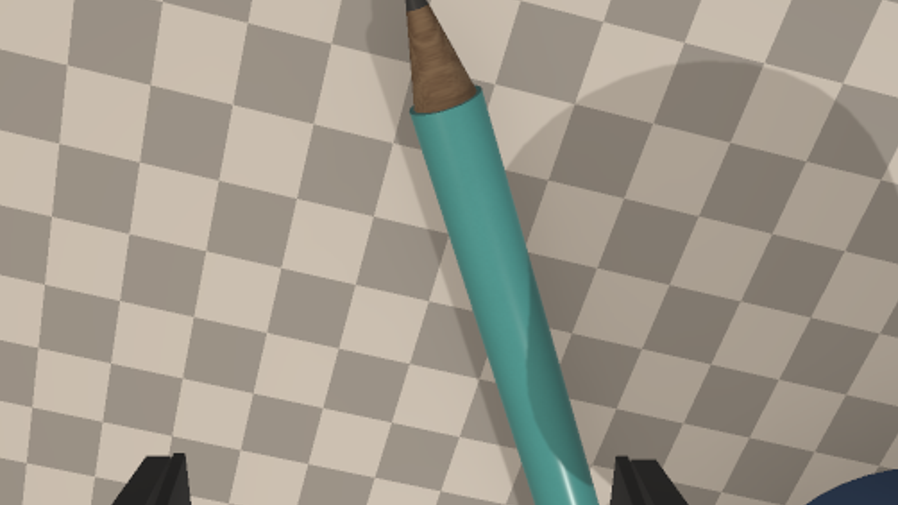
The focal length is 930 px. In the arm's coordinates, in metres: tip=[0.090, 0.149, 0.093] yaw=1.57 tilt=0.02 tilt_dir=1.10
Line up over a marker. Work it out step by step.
Marker: at (503, 291)
Where the gripper would land: (391, 164)
Error right in the image ≈ 0.023 m
Error up in the image ≈ -0.023 m
Image right, in the arm's axes = (cos(yaw), sin(yaw)) = (cos(1.57), sin(1.57)) = (0.001, 1.000)
Image up, in the arm's axes = (-sin(yaw), cos(yaw)) = (-1.000, 0.001)
Move = error right * image right + error up * image up = 0.023 * (0.001, 1.000) + (-0.023) * (-1.000, 0.001) = (0.023, 0.023) m
Target = tip + move = (0.090, 0.149) + (0.023, 0.023) = (0.113, 0.172) m
Length of the move = sqrt(0.023^2 + 0.023^2) = 0.033 m
Already lined up (within 0.02 m)? 0.033 >= 0.02, so no
